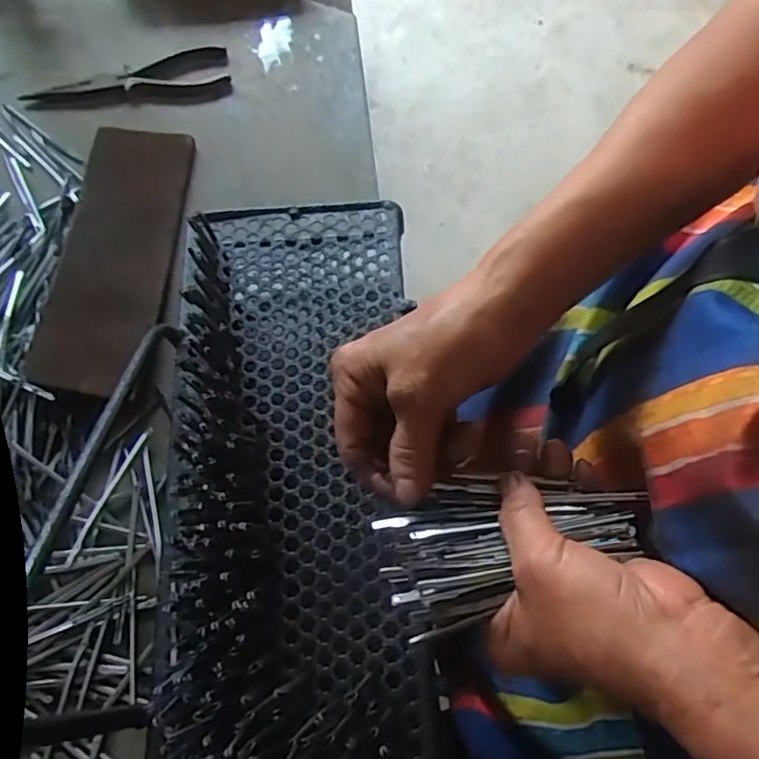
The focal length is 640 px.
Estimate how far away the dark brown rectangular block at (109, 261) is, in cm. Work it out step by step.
Edges: (158, 133), (75, 392)
Physical size across the view ≈ 22.0 cm
Apparent size = √((158 - 75)² + (392 - 133)²) = 272 px
Depth = focal length · physical size / apparent size = 640 · 22.0 / 272 = 51.8 cm
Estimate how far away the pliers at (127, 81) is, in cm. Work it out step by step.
Edges: (21, 95), (226, 65)
Physical size across the view ≈ 19.2 cm
Apparent size = √((226 - 21)² + (95 - 65)²) = 207 px
Depth = focal length · physical size / apparent size = 640 · 19.2 / 207 = 59.4 cm
